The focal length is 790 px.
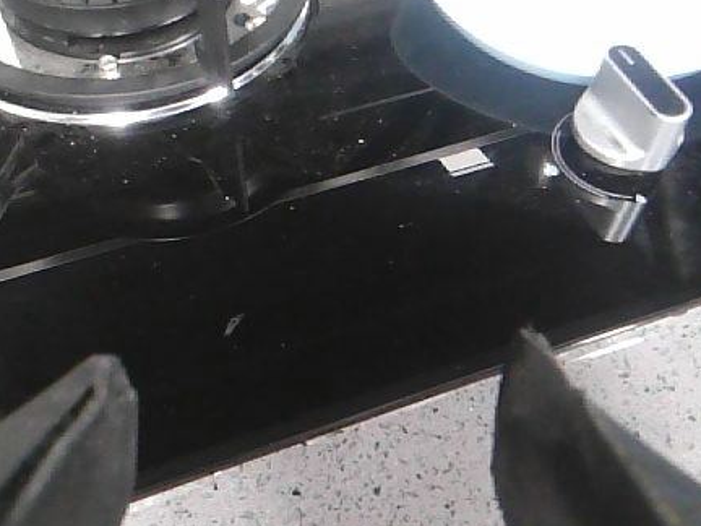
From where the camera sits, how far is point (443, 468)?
25.3 cm

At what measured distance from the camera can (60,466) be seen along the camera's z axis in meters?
0.086

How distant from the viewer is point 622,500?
0.274 feet

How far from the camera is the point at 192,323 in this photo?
0.905 feet

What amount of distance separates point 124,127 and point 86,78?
0.025 metres

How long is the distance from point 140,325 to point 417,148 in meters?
0.132

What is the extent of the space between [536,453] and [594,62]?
0.265 m

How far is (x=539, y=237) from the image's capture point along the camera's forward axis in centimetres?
30.0

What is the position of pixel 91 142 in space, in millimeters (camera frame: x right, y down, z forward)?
(-107, -50, 325)

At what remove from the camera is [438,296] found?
0.933ft

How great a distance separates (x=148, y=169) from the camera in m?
0.317

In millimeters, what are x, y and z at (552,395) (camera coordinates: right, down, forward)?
(25, 17, 101)

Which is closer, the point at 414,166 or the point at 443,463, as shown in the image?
the point at 443,463

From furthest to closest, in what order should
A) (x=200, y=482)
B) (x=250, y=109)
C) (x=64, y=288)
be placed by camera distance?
1. (x=250, y=109)
2. (x=64, y=288)
3. (x=200, y=482)

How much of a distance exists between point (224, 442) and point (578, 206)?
0.160 metres

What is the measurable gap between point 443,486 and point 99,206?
16.4cm

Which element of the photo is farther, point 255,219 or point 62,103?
point 62,103

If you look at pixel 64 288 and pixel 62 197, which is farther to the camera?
pixel 62 197

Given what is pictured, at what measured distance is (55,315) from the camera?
27.7 centimetres

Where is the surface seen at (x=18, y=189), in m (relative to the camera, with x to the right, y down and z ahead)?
(-0.130, -0.029, 0.310)

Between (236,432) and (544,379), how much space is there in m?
0.166

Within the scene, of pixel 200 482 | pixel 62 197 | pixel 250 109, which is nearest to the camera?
pixel 200 482

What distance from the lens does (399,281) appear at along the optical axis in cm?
28.8
